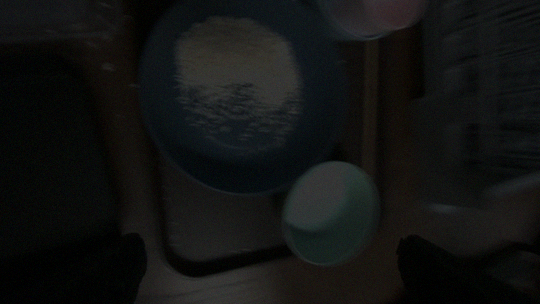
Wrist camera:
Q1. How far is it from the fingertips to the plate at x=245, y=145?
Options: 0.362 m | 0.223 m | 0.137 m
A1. 0.223 m

